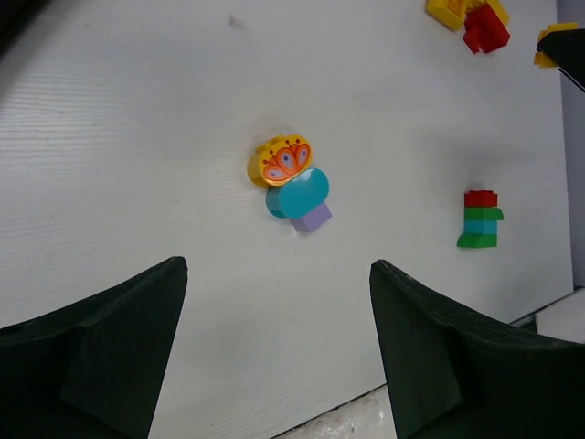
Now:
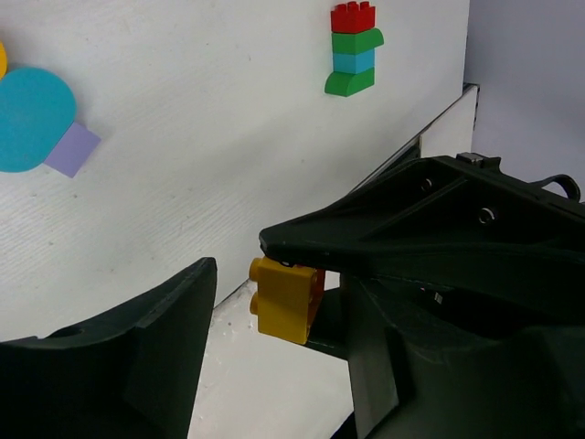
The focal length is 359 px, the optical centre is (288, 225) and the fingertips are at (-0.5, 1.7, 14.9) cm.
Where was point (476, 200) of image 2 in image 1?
out of view
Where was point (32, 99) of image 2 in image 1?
[313, 186]
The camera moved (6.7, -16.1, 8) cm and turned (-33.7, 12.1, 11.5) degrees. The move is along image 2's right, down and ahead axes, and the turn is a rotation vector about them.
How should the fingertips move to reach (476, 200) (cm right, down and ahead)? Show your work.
Same point in image 1: out of view, so can't triangulate
Depth ≈ 13.0 cm
Right of the camera = (x − centre x) × depth / focal length = (476 − 288) × 13.0 / 359 = 6.8 cm
Down from the camera = (y − centre y) × depth / focal length = (200 − 225) × 13.0 / 359 = -0.9 cm
Offset = (right, down, depth) − fingertips = (6.8, -0.9, 13.0) − (-0.5, 1.7, 14.9) = (7.3, -2.6, -1.9) cm
Between the fingers? no
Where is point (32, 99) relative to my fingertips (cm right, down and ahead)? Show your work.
Same point in image 1: (313, 186)
Lens distortion: small
With the camera's turn undone = (313, 186) rotated by (33.7, -12.1, -11.5) degrees = (193, -74)
Parallax in y = -74 − 99 = -173 px
Pixels from centre = -74 − 225 = -299 px
Depth = (focal length × move down − pixels from centre × move ahead) / parallax = (359 × (-16.1) − (-299) × 8) / (-173) = (-5779.9 − (-2392)) / (-173) = -3387.9 / (-173) = 19.6 cm
Right of the camera ≈ -14.2 cm
Down from the camera ≈ -7.0 cm
Offset = (right, down, depth) − fingertips = (-14.2, -7.0, 19.6) − (-0.5, 1.7, 14.9) = (-13.7, -8.7, 4.7) cm
Between the fingers? no
